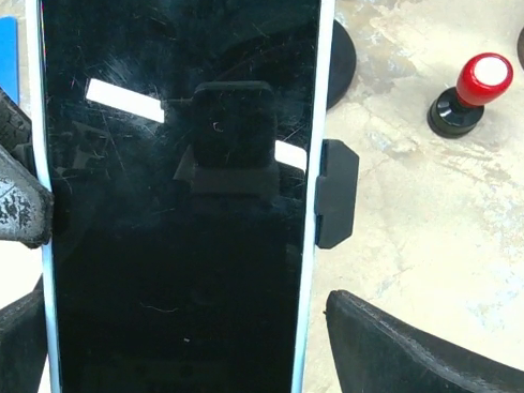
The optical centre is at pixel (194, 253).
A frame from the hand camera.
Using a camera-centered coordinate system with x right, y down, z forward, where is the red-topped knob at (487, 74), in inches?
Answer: [8.6, -5.3, 13.6]
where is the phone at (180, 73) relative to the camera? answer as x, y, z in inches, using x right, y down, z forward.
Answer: [-0.1, -1.7, 4.5]
